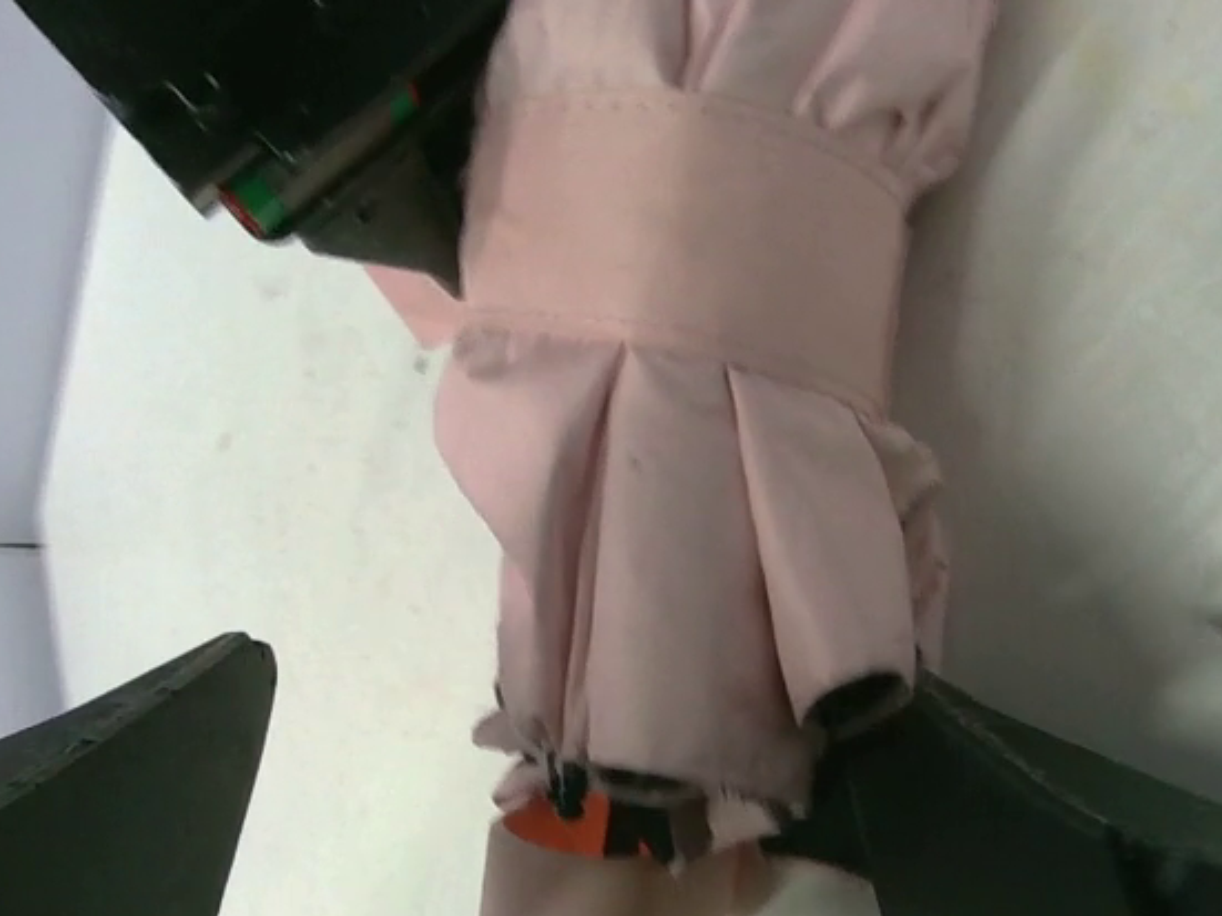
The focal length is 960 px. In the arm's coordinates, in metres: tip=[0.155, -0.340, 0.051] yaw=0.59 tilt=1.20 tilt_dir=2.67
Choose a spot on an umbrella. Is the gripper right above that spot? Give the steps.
Umbrella: pixel (719, 138)
Spot straight below the gripper: (729, 648)
Error right in the image ≈ 0.043 m
Error up in the image ≈ 0.064 m
Image right, in the arm's axes = (cos(yaw), sin(yaw)) = (cos(0.59), sin(0.59)) = (0.831, 0.556)
Image up, in the arm's axes = (-sin(yaw), cos(yaw)) = (-0.556, 0.831)
Move = error right × image right + error up × image up = 0.043 × (0.831, 0.556) + 0.064 × (-0.556, 0.831) = (0.000, 0.077) m
New position = tip + move = (0.155, -0.340) + (0.000, 0.077) = (0.155, -0.263) m
Distance to move = √(0.000² + 0.077²) = 0.077 m
Lined up (within 0.02 m)? 0.077 ≥ 0.02, so no
